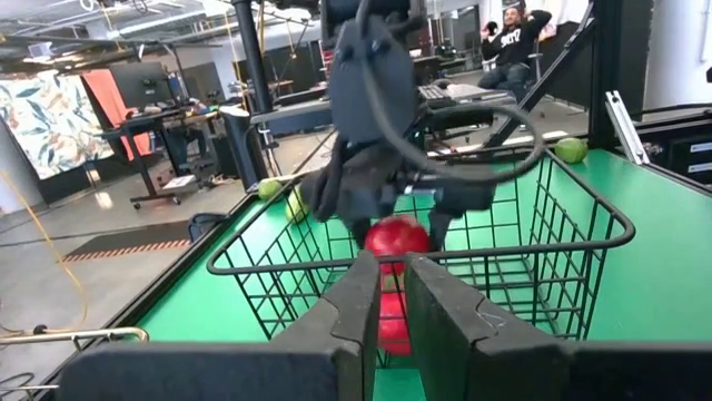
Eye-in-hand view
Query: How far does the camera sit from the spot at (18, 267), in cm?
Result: about 313.9 cm
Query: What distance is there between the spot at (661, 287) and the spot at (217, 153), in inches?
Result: about 177.9 in
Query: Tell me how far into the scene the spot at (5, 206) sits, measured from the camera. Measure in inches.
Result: about 167.3 in
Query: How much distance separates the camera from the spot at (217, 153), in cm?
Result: about 432.9 cm
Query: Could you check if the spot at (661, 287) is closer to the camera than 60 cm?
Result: yes
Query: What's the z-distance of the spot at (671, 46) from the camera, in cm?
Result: about 311.6 cm
